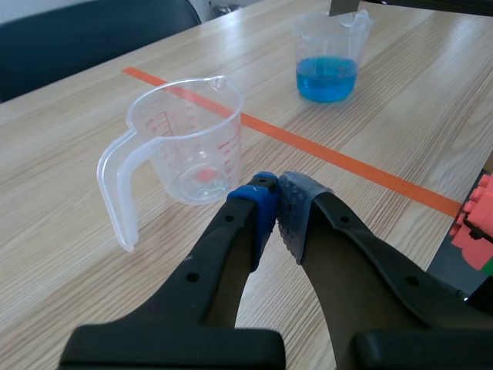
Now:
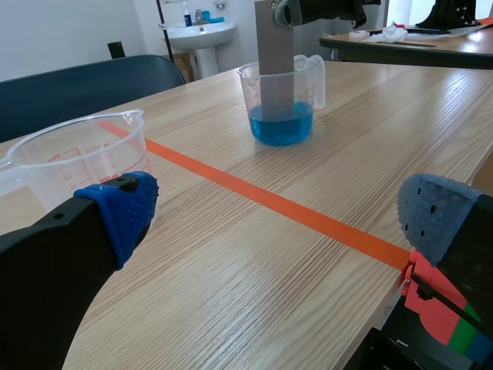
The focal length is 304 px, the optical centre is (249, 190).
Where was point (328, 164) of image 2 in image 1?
[375, 122]
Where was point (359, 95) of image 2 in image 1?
[388, 45]
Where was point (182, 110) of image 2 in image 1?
[211, 57]
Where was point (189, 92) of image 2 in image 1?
[210, 35]
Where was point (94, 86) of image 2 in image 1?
[109, 27]
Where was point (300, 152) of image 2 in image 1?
[346, 109]
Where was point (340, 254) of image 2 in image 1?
[404, 204]
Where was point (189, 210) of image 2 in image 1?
[262, 165]
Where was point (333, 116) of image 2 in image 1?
[368, 69]
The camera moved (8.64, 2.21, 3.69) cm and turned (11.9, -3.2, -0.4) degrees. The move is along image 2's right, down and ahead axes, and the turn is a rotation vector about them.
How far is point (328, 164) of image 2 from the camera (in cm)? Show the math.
Match in image 1: (375, 122)
Lens distortion: small
With the camera's turn undone = (375, 122) rotated by (-11.9, 3.2, 0.4) degrees = (392, 186)
Disparity in x = 392 - 328 = 64 px
Pixels from centre = 392 - 249 = 143 px
Depth = (focal length * move right - pixels from centre * move ahead) / disparity = (304 * 8.64 - 143 * 3.69) / 64 = (2626.56 - 527.67) / 64 = 2098.89 / 64 = 32.8 cm
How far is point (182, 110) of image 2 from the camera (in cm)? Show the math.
Match in image 1: (211, 57)
Lens distortion: small
With the camera's turn undone = (211, 57) rotated by (-11.9, 3.2, 0.4) degrees = (231, 127)
Disparity in x = 231 - 182 = 49 px
Pixels from centre = 231 - 249 = -18 px
Depth = (focal length * move right - pixels from centre * move ahead) / disparity = (304 * 8.64 - (-18) * 3.69) / 49 = (2626.56 - (-66.42)) / 49 = 2692.98 / 49 = 55.0 cm
